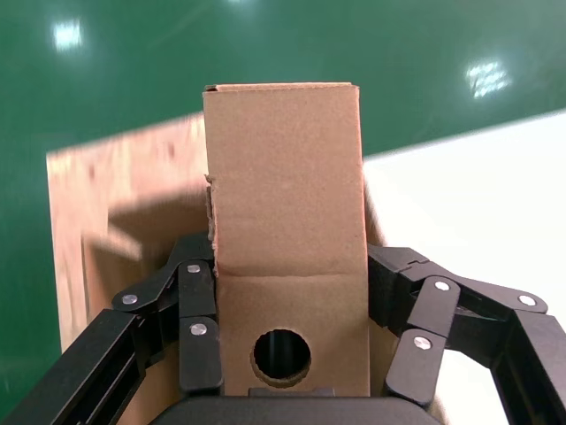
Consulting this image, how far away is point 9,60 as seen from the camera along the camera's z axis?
64.3cm

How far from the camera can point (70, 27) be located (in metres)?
0.648

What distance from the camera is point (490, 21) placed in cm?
62.5

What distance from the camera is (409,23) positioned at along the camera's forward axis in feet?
2.063

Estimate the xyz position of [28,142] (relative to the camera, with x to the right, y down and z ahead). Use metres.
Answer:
(-0.434, -0.120, 0.619)

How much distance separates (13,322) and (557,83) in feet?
2.997

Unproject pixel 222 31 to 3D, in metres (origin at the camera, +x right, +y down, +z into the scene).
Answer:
(-0.102, -0.302, 0.637)

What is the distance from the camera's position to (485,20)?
625mm

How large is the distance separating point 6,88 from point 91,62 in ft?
0.529

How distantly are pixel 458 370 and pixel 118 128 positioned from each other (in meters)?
0.628

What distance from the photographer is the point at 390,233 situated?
57.9 cm

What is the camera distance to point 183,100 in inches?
24.44

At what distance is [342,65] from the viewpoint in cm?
62.1

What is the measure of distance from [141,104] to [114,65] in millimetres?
91
